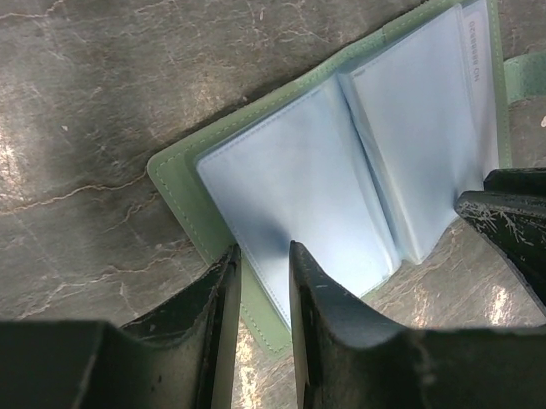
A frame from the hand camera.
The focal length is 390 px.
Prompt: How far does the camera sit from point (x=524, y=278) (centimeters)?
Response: Approximately 16.4cm.

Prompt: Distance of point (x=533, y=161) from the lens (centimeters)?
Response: Approximately 21.7cm.

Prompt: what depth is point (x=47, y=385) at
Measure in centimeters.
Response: Approximately 3.0cm.

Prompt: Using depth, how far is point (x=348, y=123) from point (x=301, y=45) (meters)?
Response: Approximately 0.033m.

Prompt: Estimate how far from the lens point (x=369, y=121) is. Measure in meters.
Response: Approximately 0.148m.

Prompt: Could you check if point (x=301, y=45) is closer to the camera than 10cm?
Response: No.

